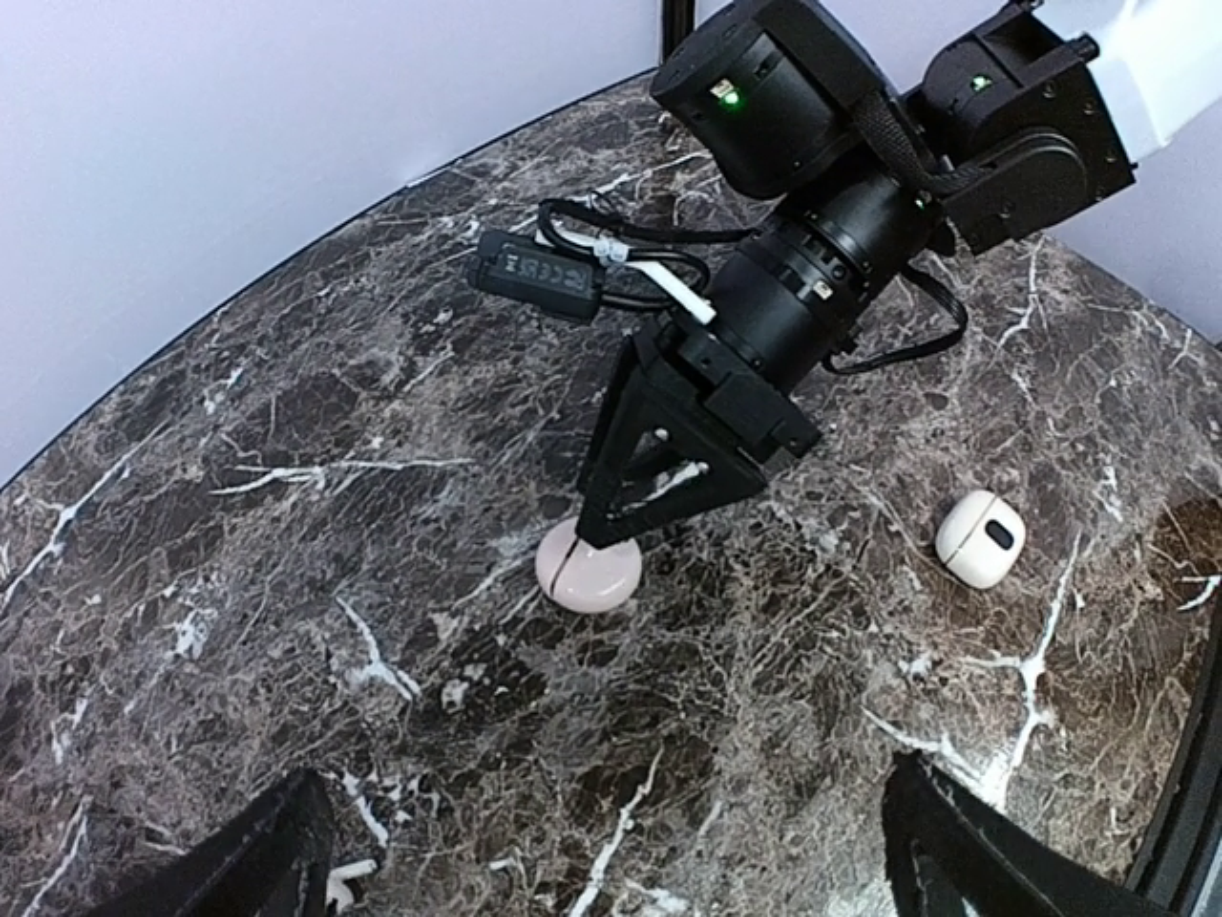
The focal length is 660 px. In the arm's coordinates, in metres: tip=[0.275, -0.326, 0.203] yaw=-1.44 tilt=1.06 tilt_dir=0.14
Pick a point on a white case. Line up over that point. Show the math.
White case: at (976, 537)
Going straight down, the gripper lands at: (615, 854)
Offset right in the image ≈ 0.189 m
Offset up in the image ≈ 0.132 m
Image right, in the arm's axes = (cos(yaw), sin(yaw)) = (cos(-1.44), sin(-1.44)) = (0.130, -0.991)
Image up, in the arm's axes = (-sin(yaw), cos(yaw)) = (0.991, 0.130)
Move = offset right * image right + offset up * image up = 0.189 * (0.130, -0.991) + 0.132 * (0.991, 0.130) = (0.155, -0.170) m
Target = tip + move = (0.275, -0.326) + (0.155, -0.170) = (0.430, -0.496) m
Distance to move = sqrt(0.155^2 + (-0.170)^2) = 0.230 m
Lined up before the move (within 0.02 m)? 0.230 >= 0.02, so no
